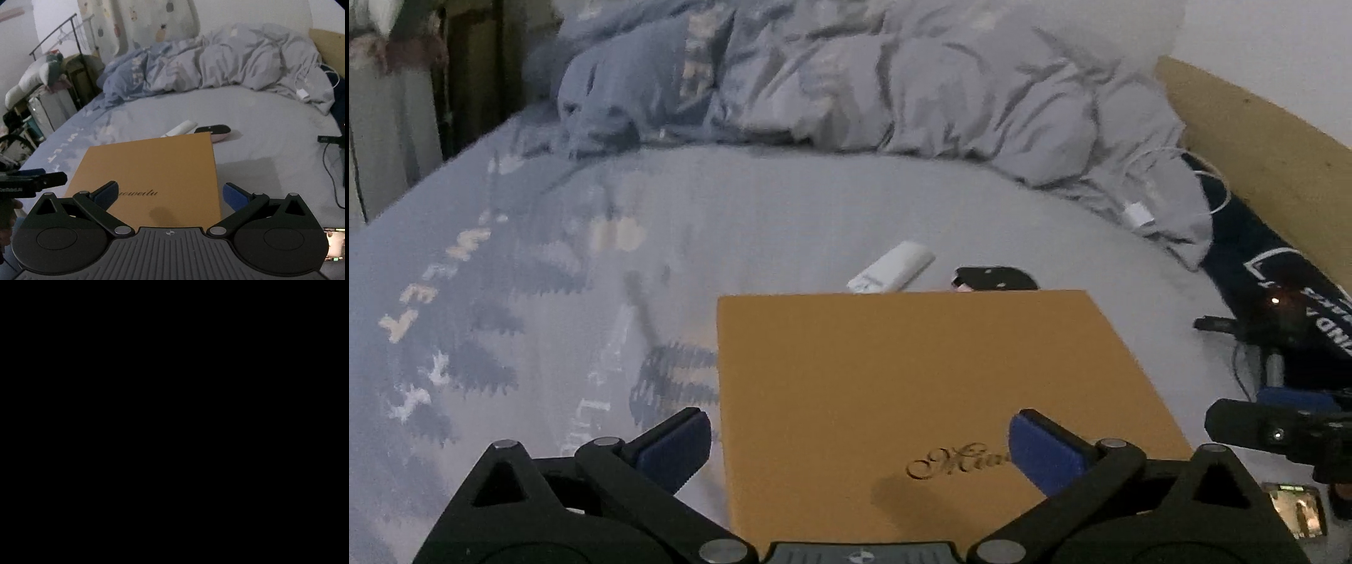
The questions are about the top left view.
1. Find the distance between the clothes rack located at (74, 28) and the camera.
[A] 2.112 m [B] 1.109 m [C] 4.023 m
[B]
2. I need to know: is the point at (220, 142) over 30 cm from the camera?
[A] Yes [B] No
[A]
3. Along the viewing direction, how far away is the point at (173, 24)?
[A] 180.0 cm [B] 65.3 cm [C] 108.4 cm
[C]
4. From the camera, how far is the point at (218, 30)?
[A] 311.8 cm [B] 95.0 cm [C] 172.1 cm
[B]
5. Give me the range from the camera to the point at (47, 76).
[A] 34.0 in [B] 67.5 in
[A]
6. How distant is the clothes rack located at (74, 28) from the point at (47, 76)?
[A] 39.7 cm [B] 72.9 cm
[B]
